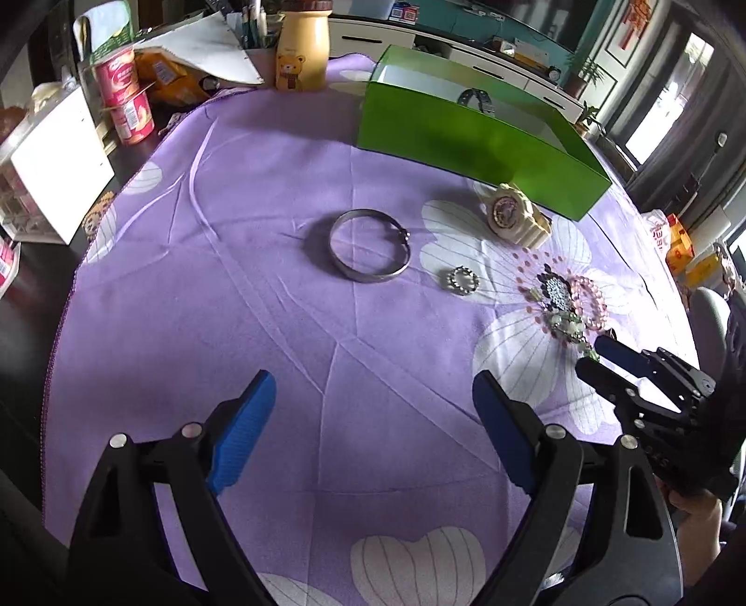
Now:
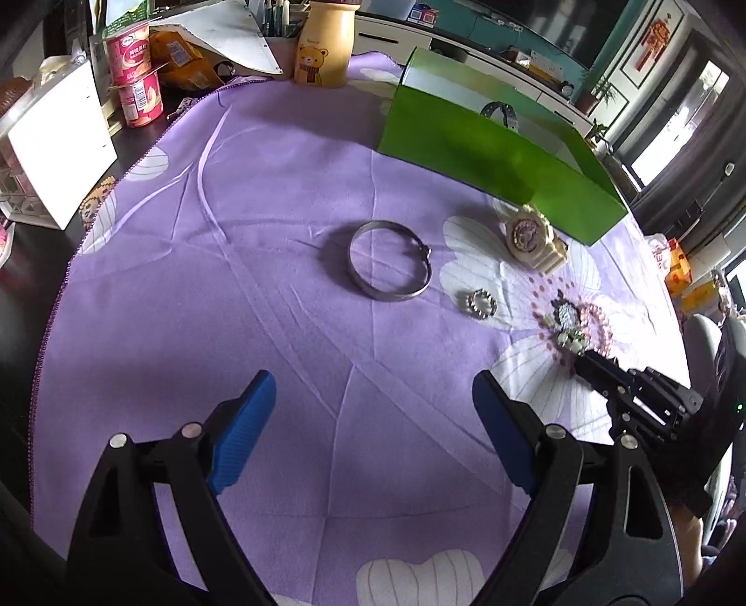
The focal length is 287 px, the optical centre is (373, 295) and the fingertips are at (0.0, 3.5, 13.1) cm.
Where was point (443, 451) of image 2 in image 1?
[430, 423]
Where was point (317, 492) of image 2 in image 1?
[307, 468]
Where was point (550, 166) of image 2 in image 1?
[530, 146]
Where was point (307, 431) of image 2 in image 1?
[295, 408]
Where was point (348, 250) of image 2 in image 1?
[329, 238]
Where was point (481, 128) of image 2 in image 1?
[458, 116]
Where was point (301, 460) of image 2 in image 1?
[291, 436]
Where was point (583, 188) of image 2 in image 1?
[568, 165]
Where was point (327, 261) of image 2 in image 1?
[310, 250]
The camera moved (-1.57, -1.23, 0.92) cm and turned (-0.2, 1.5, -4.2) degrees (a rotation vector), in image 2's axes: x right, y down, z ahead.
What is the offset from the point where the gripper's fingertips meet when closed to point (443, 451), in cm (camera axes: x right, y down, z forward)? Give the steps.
Same point in image 1: (430, 423)
Lens distortion: too large to triangulate
Depth by eye ≈ 14.0 cm
Right of the camera ≈ 3.9 cm
Down from the camera ≈ 8.7 cm
Offset = (right, down, depth) − fingertips = (3.9, 8.7, 14.0) − (0.0, 3.5, 13.1) = (3.9, 5.2, 0.9) cm
Would the fingertips close on that exact spot? no
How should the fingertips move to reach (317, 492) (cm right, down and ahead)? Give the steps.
Same point in image 1: (307, 468)
Lens distortion: too large to triangulate
Depth by eye ≈ 11.5 cm
Right of the camera ≈ -2.7 cm
Down from the camera ≈ 9.7 cm
Offset = (right, down, depth) − fingertips = (-2.7, 9.7, 11.5) − (0.0, 3.5, 13.1) = (-2.7, 6.2, -1.6) cm
Would the fingertips close on that exact spot? no
